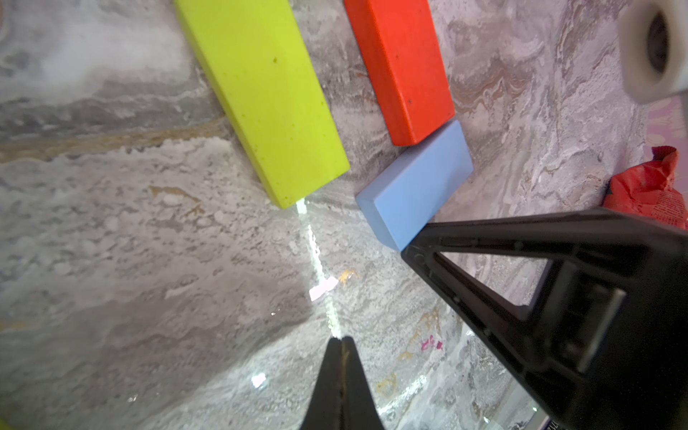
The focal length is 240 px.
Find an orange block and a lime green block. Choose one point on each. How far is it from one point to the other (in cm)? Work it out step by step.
Orange block: at (392, 25), depth ≈ 9.1 cm
Lime green block: at (244, 36), depth ≈ 6.8 cm
Gap in the image plane ≈ 5.1 cm
Depth gap = 9.1 - 6.8 = 2.3 cm
Straight-line distance = √(gap in the image plane² + depth gap²) = √(5.1² + 2.3²) = 5.6 cm
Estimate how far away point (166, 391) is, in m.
0.085
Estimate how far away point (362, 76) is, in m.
0.104
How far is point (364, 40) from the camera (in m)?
0.096
